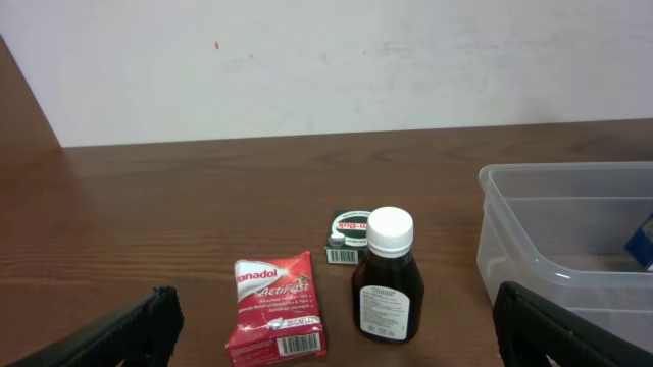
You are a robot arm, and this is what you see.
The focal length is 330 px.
(1) Is the white cap at x=389, y=220 wider than 5.4cm across? True or false?
Solution: False
(2) Would a person carrying the red Panadol pack at x=278, y=334 over to the white cap at x=389, y=220 have to move it toward the right or the left side of the photo?
Solution: Right
(3) To be placed on the white cap at x=389, y=220, does the red Panadol pack at x=278, y=334 have to go down or up in the frame?
Solution: Up
(4) Which way must the container at x=567, y=210 move to reach the white cap at x=389, y=220, left or right?
Solution: Left
(5) To place the red Panadol pack at x=278, y=334 at the container at x=567, y=210, would a person move it down or up in the picture?
Solution: Up
